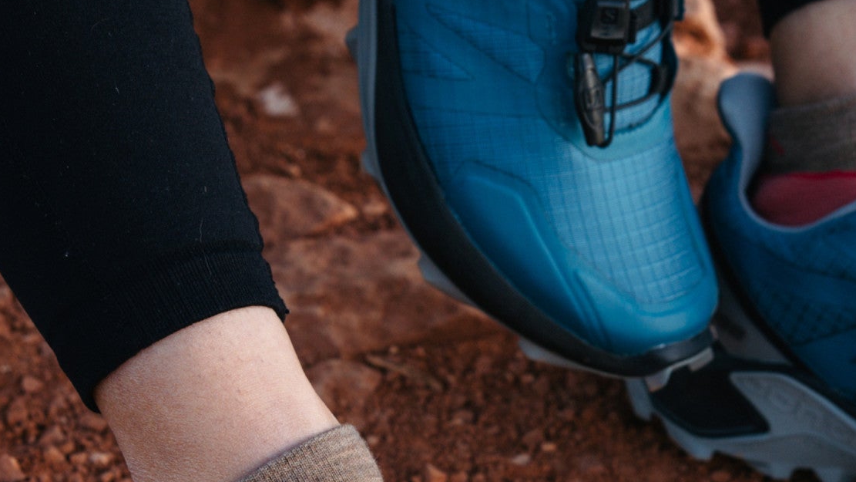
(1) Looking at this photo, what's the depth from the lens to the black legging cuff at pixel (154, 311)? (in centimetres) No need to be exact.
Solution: about 63 centimetres
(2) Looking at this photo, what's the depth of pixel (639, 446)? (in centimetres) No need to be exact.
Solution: about 88 centimetres
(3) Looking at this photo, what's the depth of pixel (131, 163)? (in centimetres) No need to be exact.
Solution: about 63 centimetres
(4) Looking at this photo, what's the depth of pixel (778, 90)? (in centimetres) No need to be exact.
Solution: about 86 centimetres
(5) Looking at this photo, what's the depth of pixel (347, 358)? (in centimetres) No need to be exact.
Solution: about 92 centimetres
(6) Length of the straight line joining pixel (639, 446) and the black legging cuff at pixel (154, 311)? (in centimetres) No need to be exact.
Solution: about 29 centimetres
